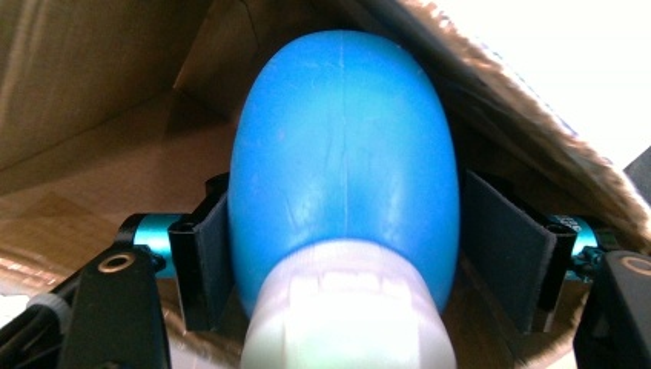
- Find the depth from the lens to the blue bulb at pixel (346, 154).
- 6.8 centimetres
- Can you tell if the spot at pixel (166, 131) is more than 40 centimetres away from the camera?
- Nope
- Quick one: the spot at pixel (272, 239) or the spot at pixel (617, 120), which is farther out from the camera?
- The spot at pixel (617, 120)
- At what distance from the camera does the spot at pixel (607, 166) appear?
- 6.7 centimetres
